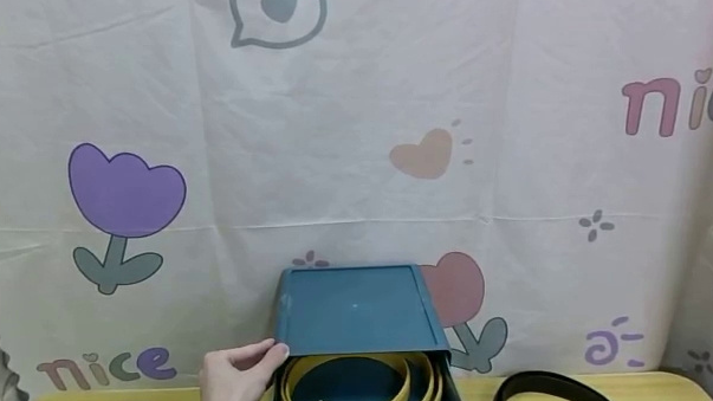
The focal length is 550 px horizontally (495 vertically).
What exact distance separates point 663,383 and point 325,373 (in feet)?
1.774

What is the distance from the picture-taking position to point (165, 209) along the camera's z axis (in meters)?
0.686

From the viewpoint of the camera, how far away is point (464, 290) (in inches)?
30.53

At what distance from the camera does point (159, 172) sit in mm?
670

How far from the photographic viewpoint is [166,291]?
0.734m

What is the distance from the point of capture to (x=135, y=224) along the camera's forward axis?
690 mm

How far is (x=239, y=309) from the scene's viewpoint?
2.490 feet

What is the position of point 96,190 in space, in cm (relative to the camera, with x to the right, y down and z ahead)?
(-32.3, -1.5, 66.8)

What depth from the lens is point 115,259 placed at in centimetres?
70.6

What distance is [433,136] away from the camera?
699 millimetres

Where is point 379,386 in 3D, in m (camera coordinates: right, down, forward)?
(0.027, 0.236, 0.603)

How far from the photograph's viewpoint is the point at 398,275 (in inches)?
28.08

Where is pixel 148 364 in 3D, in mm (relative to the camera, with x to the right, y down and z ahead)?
(-312, 272, 776)

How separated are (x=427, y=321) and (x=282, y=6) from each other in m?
0.413
